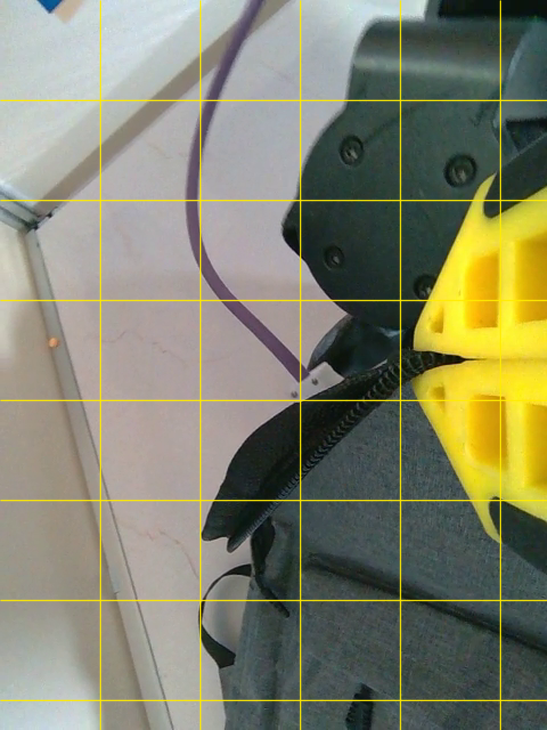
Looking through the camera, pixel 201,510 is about 40.5 centimetres away.
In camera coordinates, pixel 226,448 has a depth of 41.1 centimetres.
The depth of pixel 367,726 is 27.0 centimetres.
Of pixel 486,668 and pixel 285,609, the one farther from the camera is pixel 285,609.
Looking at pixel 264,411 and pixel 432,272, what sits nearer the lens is pixel 432,272.
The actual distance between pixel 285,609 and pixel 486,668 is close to 12.9 centimetres.
